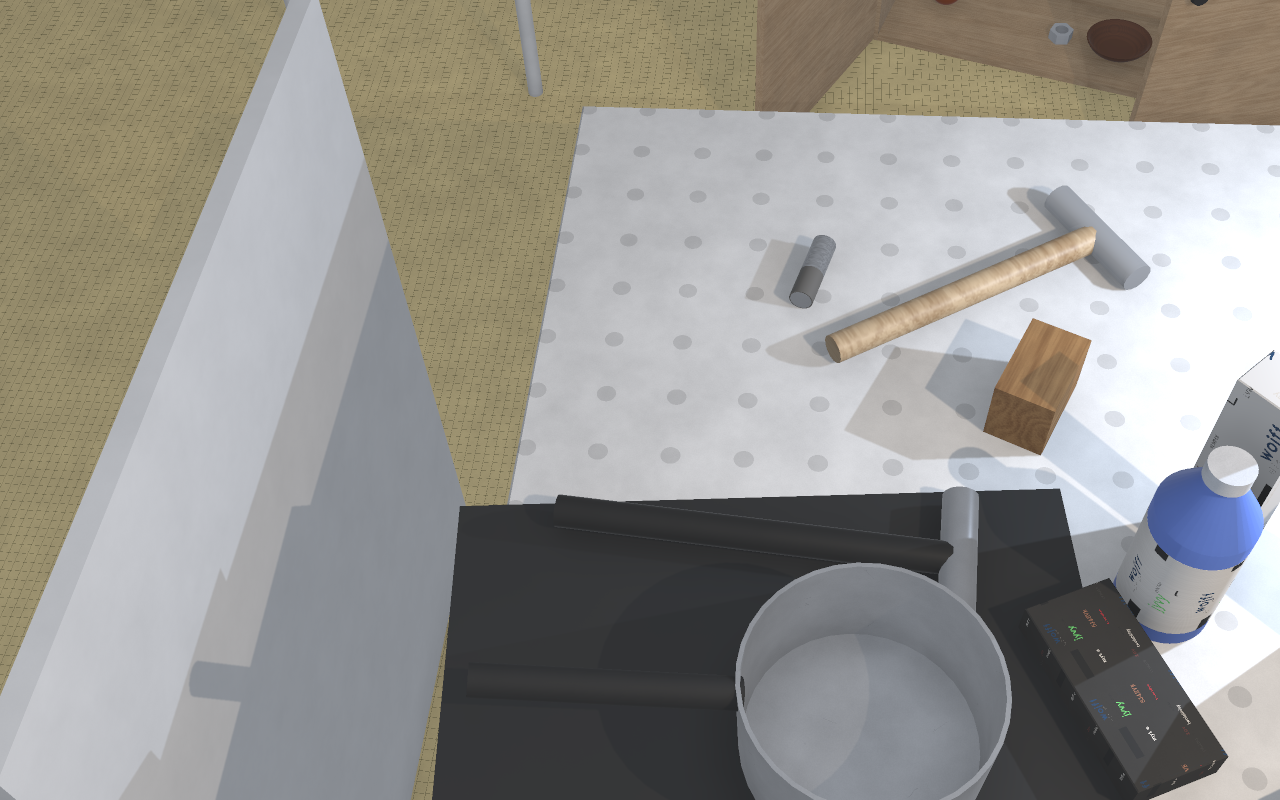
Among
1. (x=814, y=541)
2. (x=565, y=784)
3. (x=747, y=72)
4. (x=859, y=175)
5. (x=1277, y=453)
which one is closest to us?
(x=1277, y=453)

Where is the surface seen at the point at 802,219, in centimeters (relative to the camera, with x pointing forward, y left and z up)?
(120.3, -14.7, 16.3)

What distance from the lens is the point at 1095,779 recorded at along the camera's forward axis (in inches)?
34.61

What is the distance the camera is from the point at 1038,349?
1.027 metres

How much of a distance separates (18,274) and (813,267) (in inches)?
68.35

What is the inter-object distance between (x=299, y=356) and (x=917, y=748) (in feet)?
2.226

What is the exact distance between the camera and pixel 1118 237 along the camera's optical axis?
113.6 centimetres

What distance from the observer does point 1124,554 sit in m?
0.980

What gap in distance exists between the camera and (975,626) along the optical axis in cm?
85.5

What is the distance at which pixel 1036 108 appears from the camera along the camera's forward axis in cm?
246.6

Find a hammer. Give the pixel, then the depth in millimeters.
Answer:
[1001, 277], 1118 millimeters

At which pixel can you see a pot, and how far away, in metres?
(829, 689), 0.923 metres

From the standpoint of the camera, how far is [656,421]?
1.075 m

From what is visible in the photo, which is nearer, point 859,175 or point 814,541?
point 814,541

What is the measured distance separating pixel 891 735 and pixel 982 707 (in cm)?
6.4

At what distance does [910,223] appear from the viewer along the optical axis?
119.3cm

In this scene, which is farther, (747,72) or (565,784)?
(747,72)

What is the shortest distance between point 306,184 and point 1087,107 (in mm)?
1699

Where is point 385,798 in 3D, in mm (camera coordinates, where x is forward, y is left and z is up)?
(1615, 309, -484)
